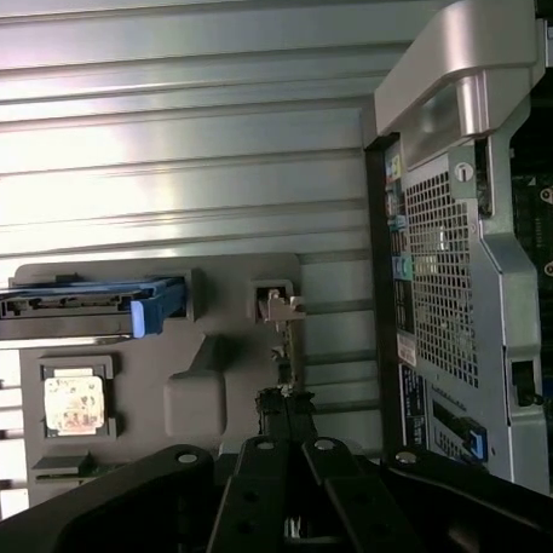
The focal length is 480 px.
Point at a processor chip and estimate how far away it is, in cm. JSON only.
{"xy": [73, 396], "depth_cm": 34.8}
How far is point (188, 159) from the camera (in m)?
0.37
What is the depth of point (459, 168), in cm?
21.9
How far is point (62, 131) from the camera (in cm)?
36.5
